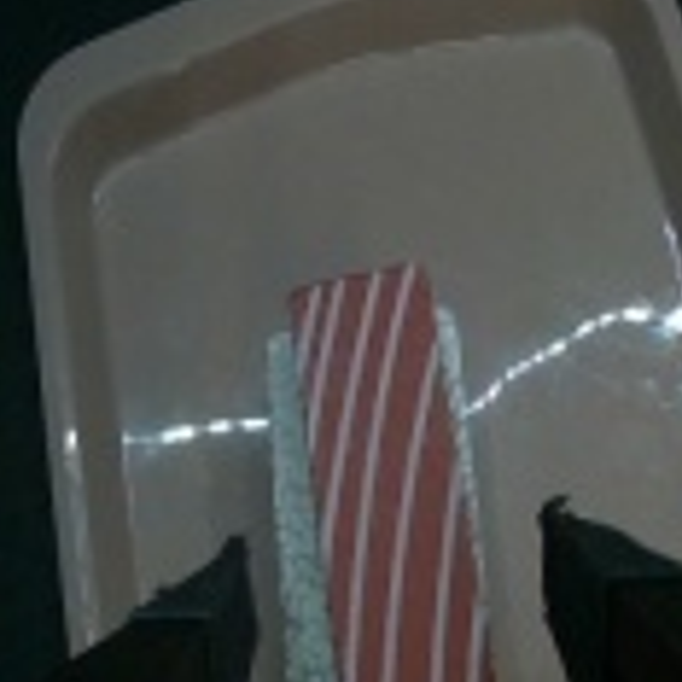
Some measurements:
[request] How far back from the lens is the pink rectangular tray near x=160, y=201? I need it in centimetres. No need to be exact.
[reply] 21 centimetres
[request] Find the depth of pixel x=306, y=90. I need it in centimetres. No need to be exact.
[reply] 22 centimetres
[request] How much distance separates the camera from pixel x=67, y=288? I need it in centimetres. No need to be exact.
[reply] 20 centimetres
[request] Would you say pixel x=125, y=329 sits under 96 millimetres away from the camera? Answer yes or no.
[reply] no
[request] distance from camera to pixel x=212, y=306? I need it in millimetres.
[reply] 206 millimetres
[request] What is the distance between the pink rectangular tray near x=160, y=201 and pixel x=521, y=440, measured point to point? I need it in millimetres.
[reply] 92 millimetres
